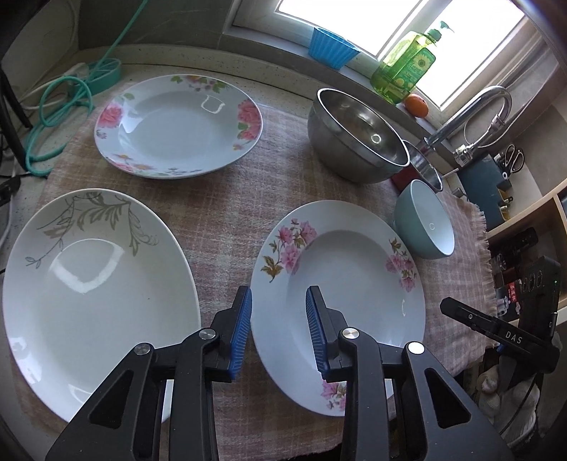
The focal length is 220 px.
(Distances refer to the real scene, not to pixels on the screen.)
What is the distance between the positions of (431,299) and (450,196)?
0.375 metres

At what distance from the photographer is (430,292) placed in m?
0.268

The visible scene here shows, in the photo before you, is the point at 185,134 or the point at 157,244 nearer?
the point at 157,244

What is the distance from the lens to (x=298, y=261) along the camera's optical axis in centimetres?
18.0

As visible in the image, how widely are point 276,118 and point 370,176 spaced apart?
0.508ft

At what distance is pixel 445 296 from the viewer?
0.285 meters

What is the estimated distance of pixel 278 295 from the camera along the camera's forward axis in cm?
15.3

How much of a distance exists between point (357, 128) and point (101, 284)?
1.142ft

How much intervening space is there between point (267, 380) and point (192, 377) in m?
0.119

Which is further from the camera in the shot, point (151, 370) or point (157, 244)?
point (157, 244)

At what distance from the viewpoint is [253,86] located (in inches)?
14.34

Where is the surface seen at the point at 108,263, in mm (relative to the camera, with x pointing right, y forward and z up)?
(-137, 130, -25)

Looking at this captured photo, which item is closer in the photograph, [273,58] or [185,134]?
[185,134]

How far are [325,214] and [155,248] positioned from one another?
152 millimetres

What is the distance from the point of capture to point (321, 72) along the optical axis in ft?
1.209

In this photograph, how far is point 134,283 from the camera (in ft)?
0.438

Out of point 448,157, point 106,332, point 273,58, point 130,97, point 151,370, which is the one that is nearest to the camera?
point 151,370

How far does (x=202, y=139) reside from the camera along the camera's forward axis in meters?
0.216

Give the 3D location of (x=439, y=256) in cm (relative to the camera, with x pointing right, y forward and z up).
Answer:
(19.0, 21.6, -3.0)

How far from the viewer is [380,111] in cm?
44.6

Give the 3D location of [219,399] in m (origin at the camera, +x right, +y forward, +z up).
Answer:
(-0.048, 0.124, -0.127)

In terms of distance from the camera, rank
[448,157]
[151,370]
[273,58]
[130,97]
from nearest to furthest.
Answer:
[151,370], [130,97], [273,58], [448,157]

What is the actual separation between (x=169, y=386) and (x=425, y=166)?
473mm
